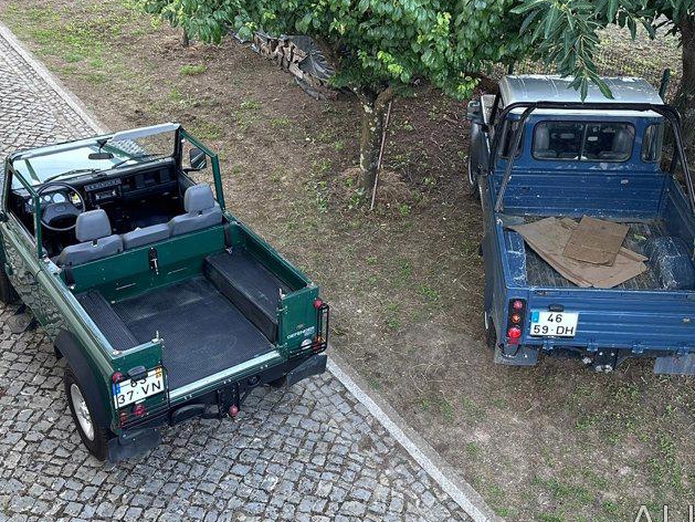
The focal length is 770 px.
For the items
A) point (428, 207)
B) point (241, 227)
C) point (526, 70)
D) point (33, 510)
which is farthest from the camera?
point (526, 70)

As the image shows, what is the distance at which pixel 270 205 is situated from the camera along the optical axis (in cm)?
1011

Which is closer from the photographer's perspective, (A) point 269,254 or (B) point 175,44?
(A) point 269,254

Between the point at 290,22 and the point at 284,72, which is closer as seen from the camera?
the point at 290,22

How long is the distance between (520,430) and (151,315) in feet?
11.5

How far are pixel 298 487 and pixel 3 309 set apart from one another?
3.89 m

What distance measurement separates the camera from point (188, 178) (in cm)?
791

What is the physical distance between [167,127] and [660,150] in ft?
17.0

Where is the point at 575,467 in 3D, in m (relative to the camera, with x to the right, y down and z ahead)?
(1.99, 1.80, 6.63)

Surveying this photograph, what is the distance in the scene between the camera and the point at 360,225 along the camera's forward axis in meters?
9.72

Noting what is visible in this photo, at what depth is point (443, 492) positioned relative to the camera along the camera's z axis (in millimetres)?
6334

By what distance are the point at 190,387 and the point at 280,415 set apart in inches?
50.8

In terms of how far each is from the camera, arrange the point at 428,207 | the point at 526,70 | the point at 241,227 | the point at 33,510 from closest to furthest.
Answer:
the point at 33,510, the point at 241,227, the point at 428,207, the point at 526,70

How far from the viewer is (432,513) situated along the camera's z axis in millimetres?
6149

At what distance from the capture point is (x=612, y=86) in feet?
29.7

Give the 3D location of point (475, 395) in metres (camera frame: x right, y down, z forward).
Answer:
(1.24, 1.29, 7.34)

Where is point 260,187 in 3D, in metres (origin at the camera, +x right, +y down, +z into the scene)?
(-1.19, -1.00, 10.49)

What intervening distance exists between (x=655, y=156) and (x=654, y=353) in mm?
2535

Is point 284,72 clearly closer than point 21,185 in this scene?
No

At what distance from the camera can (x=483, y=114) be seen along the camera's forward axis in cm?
973

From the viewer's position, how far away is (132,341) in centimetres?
614

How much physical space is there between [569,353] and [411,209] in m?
3.57

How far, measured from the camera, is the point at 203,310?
6.92 meters
